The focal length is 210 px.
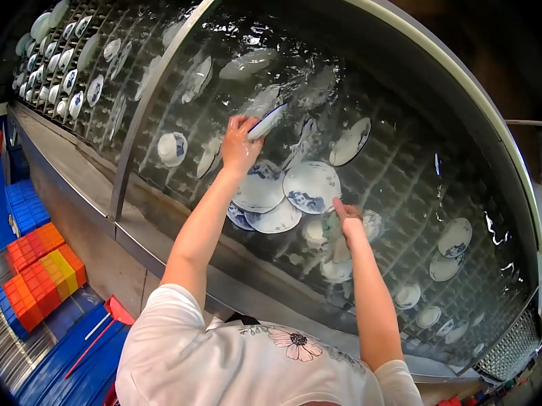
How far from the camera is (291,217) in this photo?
519 mm

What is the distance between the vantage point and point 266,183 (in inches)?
20.44

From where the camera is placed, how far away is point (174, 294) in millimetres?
236

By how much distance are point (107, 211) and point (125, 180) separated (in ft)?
0.395

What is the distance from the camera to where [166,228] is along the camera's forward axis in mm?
559

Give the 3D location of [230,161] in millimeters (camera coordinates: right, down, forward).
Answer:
(-78, -80, 393)

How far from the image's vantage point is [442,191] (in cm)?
42.7

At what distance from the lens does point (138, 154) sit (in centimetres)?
51.6

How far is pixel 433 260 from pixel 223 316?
66.8cm

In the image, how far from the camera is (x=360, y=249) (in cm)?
40.4

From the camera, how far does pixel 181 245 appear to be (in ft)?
1.096

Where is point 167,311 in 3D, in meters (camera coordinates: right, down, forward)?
(-0.126, 0.130, 0.205)

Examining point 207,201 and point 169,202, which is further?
point 169,202

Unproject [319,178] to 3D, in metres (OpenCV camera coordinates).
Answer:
(0.124, -0.063, 0.519)

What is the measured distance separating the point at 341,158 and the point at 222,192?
0.947ft

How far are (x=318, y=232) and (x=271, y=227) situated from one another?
0.389 ft

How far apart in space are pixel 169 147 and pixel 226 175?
246mm

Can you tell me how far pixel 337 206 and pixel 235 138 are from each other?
0.263 metres

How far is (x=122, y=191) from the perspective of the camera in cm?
38.7
